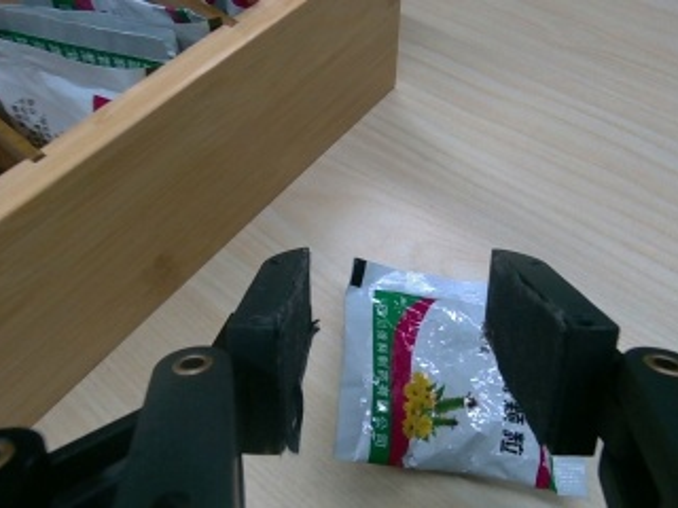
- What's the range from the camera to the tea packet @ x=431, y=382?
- 14.8 cm.
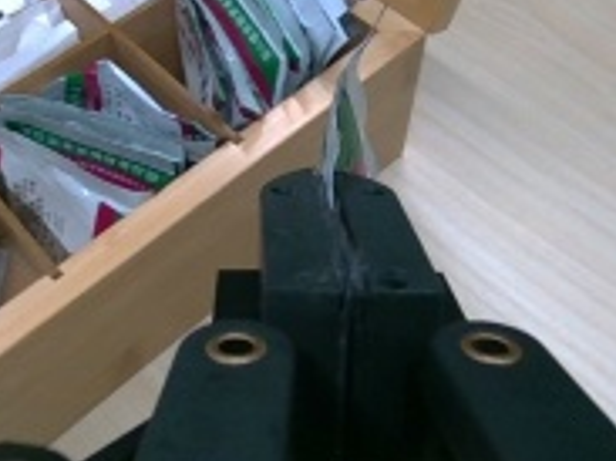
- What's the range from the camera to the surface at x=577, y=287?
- 29.3 cm.
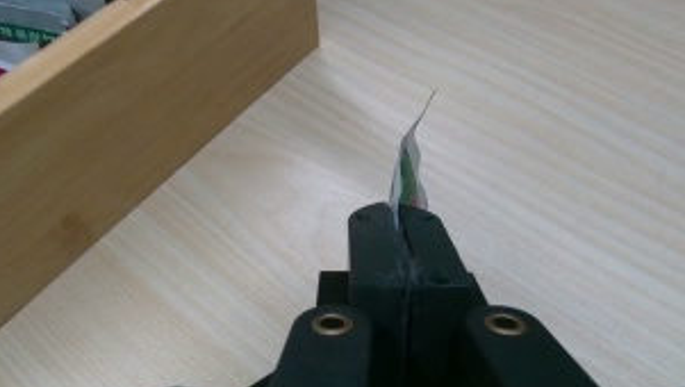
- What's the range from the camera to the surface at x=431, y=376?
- 8.1 cm.
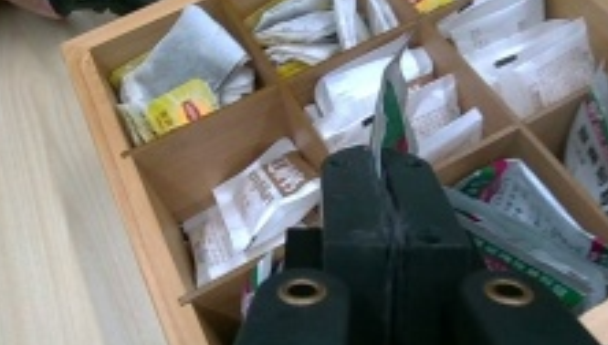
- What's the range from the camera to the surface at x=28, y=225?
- 31.8 cm.
